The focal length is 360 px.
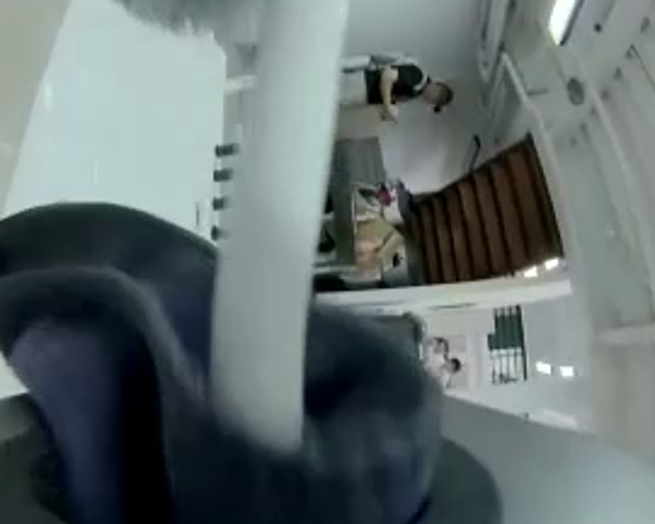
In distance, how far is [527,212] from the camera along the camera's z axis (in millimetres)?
3611

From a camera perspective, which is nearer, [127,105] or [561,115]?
[127,105]

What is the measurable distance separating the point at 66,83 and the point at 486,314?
14.388ft

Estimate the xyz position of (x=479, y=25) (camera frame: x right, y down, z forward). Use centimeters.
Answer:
(180.3, -247.7, 352.3)

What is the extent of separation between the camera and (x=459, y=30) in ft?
11.744

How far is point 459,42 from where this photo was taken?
374.9 centimetres

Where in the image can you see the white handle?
(270,166)

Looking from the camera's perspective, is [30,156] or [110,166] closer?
[30,156]

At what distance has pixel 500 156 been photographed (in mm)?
3860

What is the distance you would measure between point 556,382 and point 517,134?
2432mm

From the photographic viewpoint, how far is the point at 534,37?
9.384 ft

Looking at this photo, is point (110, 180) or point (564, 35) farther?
point (564, 35)

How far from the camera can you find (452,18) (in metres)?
3.419

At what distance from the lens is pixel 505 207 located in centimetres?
385.0

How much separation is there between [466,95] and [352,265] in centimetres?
297.2

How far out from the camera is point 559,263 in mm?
3409

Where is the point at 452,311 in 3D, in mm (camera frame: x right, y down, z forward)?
(1349, 551, 4093)

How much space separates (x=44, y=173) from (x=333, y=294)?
3.008 metres
